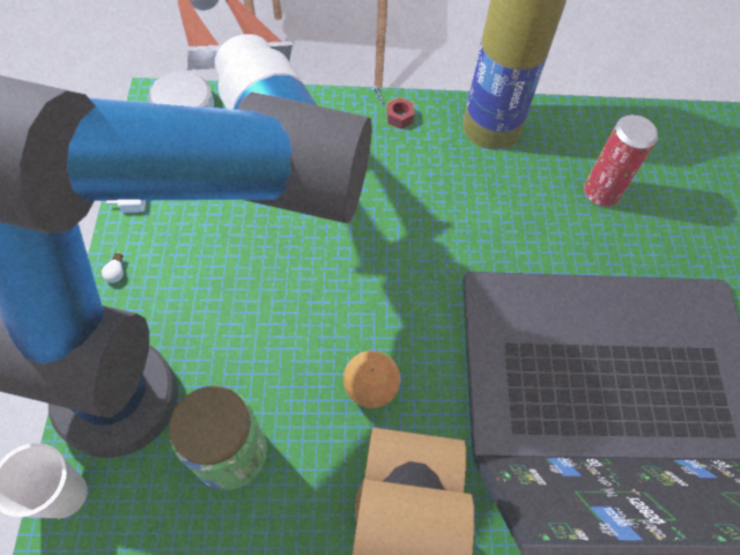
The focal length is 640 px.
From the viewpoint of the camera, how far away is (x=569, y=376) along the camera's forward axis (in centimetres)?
75.3

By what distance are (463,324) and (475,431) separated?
0.455ft

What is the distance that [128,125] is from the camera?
18.41 inches

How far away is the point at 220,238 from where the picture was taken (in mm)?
845

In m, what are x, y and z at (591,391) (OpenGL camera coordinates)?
(0.261, -0.134, -0.743)

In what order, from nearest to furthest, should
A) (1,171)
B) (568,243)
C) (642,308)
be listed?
1. (1,171)
2. (642,308)
3. (568,243)

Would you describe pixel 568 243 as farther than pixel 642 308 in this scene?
Yes

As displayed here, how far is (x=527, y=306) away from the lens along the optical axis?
0.795 m

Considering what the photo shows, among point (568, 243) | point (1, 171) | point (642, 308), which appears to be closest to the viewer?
point (1, 171)

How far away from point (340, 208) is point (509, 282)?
0.334m

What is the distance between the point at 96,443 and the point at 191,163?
35.3cm

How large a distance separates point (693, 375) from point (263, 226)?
1.879ft

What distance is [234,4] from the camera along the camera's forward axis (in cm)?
69.4

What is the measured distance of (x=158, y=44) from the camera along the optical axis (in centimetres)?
225.9

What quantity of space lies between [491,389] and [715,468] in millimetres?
252

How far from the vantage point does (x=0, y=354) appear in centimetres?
56.4

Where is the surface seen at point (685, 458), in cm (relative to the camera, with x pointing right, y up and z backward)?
(35.7, -20.5, -70.7)

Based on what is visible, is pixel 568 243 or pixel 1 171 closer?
pixel 1 171

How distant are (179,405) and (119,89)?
1.827 metres

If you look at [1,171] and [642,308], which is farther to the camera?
[642,308]

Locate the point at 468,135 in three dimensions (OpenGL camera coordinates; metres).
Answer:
(0.145, 0.208, -0.934)

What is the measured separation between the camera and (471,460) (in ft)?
2.347

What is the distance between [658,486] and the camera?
0.618 m
